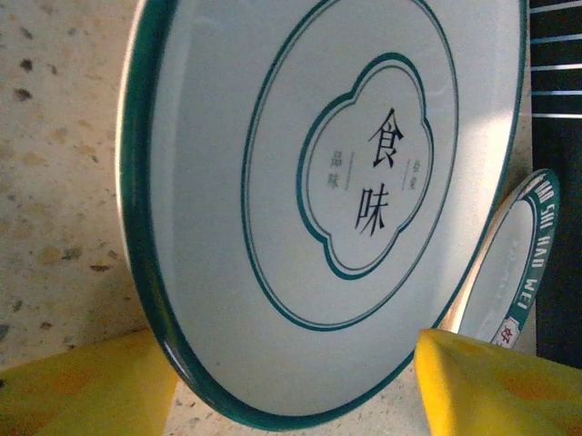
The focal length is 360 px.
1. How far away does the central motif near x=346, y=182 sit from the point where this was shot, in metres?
About 0.115 metres.
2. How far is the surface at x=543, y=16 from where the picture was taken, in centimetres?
About 19.1 centimetres.
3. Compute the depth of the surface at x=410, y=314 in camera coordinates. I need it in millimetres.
About 170 millimetres.
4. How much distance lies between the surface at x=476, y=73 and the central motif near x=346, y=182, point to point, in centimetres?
About 8.5 centimetres.
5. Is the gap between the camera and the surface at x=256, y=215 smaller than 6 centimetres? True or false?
False.
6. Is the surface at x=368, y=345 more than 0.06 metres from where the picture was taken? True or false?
True.
